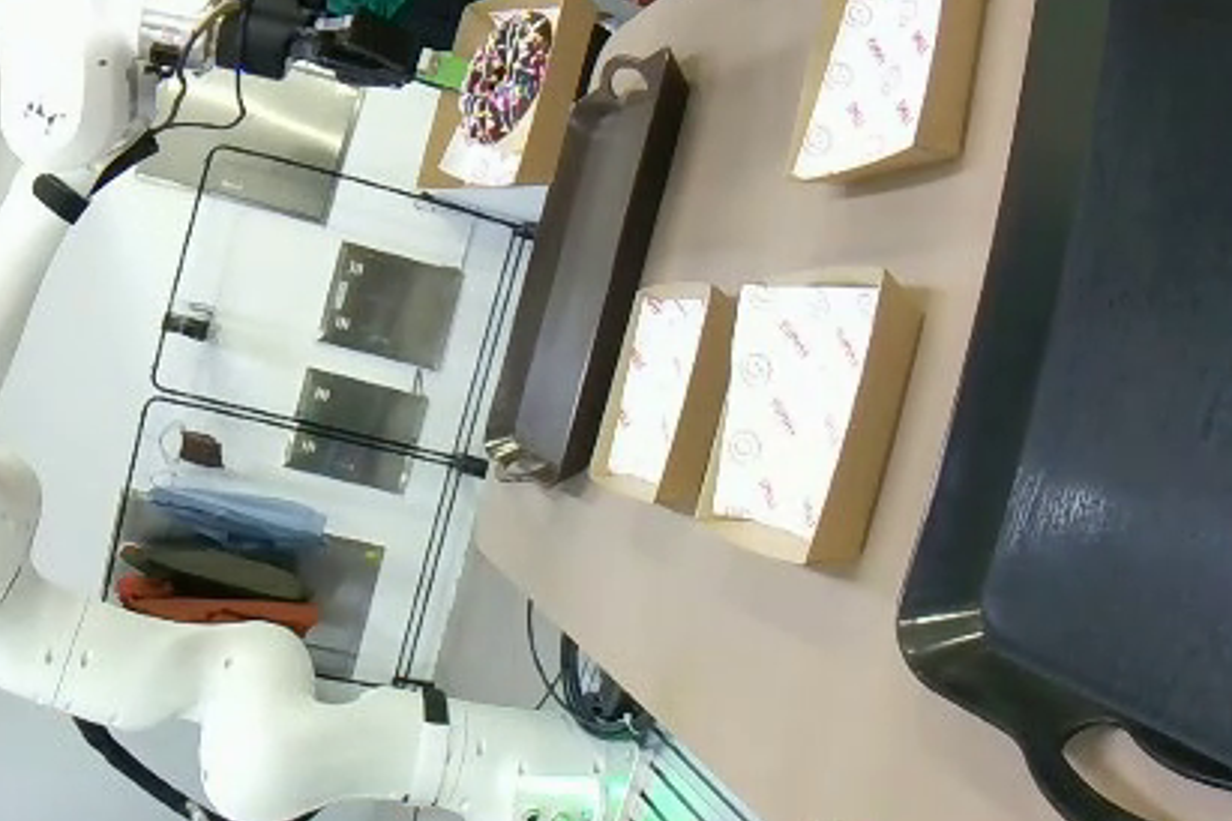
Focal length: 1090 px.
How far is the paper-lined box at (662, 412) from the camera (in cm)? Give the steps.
Actual span ~ 14.5 cm
Edges: (641, 498), (694, 286)
Apparent span = sqrt((694 - 641)**2 + (498 - 286)**2) = 219 px
Depth = focal length * actual span / apparent span = 1090 * 14.5 / 219 = 72.2 cm
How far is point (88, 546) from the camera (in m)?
4.217
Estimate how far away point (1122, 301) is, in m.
0.344
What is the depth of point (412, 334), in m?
4.362
